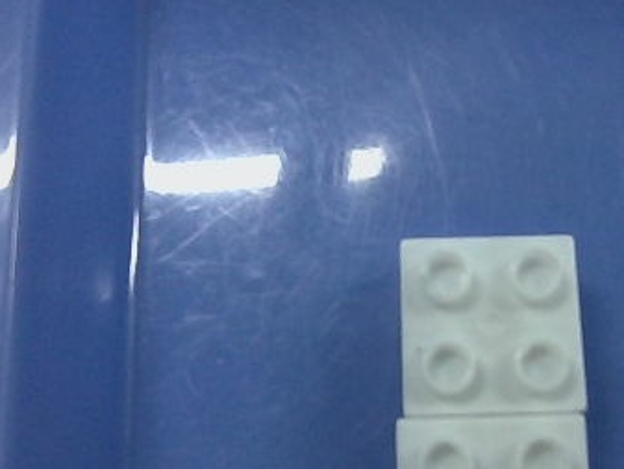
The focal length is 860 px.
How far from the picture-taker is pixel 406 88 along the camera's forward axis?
0.187m

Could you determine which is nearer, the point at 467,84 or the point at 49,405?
the point at 49,405

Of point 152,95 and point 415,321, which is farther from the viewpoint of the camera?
point 152,95

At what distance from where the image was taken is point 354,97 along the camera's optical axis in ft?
0.615

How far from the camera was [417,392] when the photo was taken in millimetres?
149

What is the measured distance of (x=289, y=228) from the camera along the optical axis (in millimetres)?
181

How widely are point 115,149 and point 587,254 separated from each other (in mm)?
101

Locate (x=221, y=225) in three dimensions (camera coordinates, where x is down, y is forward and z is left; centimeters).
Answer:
(-0.2, 18.3, 1.9)

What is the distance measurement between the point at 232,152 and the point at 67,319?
4.8 centimetres

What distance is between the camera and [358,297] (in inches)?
6.89

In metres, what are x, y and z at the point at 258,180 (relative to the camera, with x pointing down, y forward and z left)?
(-0.011, 0.185, 0.011)

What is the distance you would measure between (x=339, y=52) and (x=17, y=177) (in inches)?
2.80

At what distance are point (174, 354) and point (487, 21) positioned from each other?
0.322ft

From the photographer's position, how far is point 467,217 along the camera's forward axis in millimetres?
177

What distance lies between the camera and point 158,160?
0.189m

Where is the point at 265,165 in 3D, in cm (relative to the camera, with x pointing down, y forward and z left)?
(-1.4, 18.6, 1.0)

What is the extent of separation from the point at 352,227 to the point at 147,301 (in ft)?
0.145

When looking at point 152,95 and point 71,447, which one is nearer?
point 71,447

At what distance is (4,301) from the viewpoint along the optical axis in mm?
157

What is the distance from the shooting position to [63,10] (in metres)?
0.182

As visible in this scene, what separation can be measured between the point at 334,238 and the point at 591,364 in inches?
2.29
